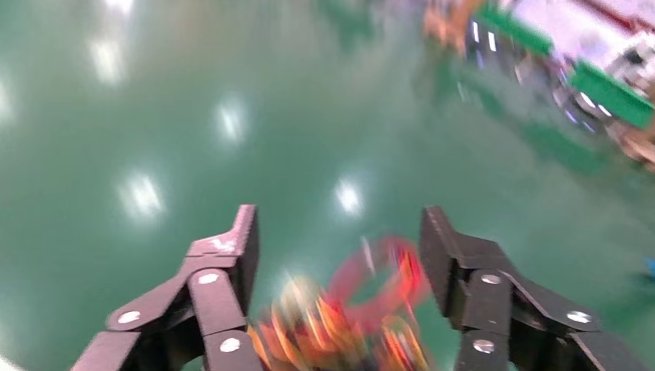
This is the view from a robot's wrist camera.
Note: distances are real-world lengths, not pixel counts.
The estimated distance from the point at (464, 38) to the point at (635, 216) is 2.6 meters.
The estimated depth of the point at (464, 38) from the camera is 5.1 meters.
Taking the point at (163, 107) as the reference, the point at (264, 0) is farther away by 1.4 meters.
